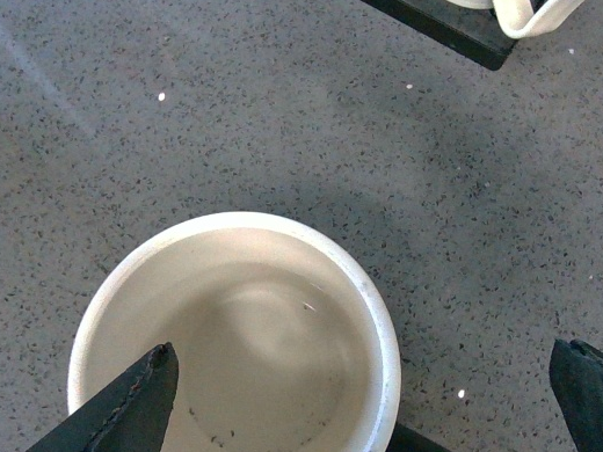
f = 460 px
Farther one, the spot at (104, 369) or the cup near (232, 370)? The cup near (232, 370) sits farther back.
